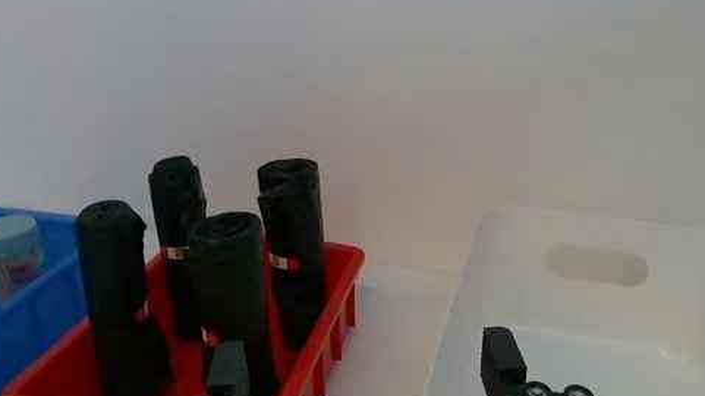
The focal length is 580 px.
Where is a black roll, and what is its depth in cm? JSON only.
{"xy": [134, 361], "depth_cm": 39.8}
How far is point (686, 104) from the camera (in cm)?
48.3
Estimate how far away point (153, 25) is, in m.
0.60
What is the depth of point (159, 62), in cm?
61.2
